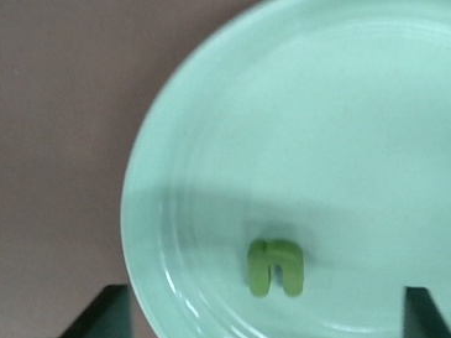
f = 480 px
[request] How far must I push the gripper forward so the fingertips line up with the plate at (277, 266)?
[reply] About 46 mm.
